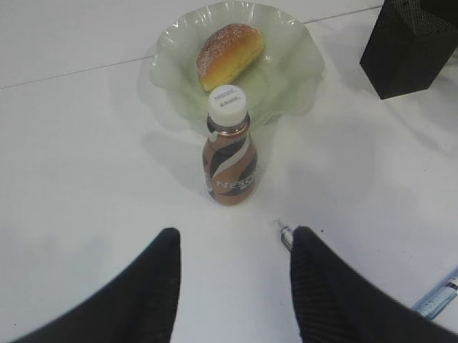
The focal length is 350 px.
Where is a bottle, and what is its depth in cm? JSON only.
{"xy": [230, 156], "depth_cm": 32.1}
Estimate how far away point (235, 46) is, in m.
0.45
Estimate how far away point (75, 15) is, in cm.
57.6
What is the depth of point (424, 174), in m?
0.43
